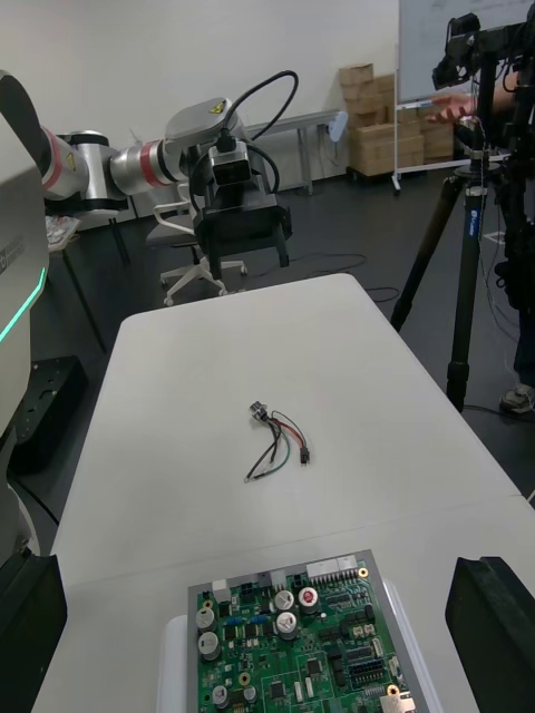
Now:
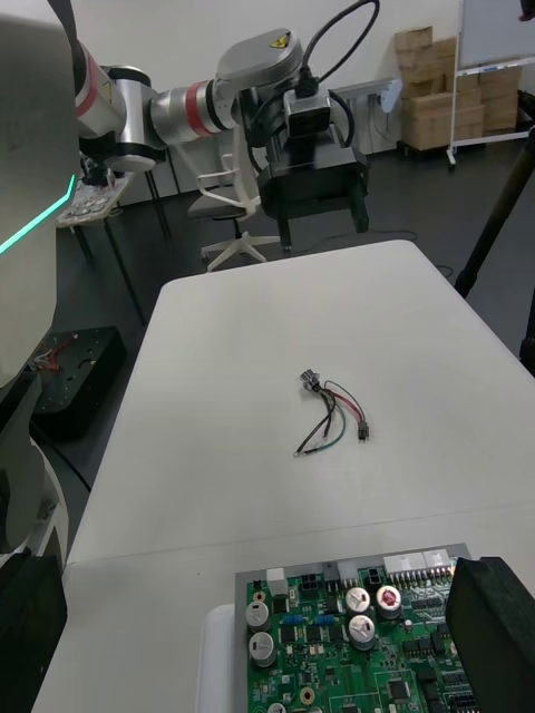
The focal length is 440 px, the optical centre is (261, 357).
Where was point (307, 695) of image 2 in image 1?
[244, 678]
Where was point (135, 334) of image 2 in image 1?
[96, 362]
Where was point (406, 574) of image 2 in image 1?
[323, 577]
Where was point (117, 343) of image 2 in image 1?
[78, 373]
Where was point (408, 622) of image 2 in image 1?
[323, 614]
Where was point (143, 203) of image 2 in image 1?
[100, 228]
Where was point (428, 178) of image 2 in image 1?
[376, 203]
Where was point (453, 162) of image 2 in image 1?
[397, 187]
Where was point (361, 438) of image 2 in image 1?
[303, 462]
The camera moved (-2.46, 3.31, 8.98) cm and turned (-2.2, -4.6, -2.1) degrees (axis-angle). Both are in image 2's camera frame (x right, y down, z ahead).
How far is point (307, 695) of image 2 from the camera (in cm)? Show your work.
Same point in image 1: (244, 678)
Lens distortion: too large to triangulate
Depth by eye ≈ 28.7 cm
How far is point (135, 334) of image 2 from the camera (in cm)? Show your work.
Same point in image 1: (96, 362)
Lens distortion: small
With the camera's turn undone = (96, 362) rotated by (2.2, 4.6, 2.1) degrees = (135, 340)
Disparity in y = 340 - 334 = 6 px, too small to triangulate
Depth by eye ≈ 261.2 cm
